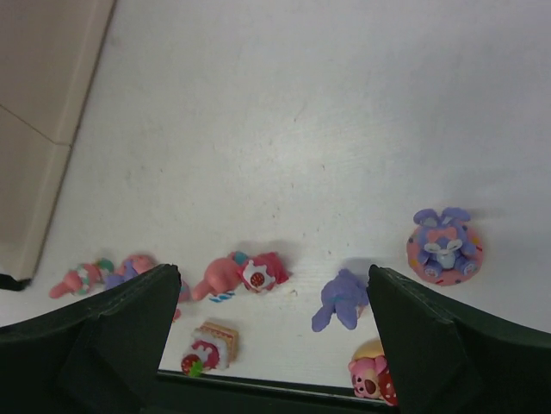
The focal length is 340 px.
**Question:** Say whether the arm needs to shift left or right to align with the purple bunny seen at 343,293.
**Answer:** right

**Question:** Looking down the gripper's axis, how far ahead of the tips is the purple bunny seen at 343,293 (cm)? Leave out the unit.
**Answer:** 5.1

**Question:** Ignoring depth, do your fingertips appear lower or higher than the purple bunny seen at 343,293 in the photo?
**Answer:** higher

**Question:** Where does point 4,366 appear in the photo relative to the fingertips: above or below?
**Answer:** below

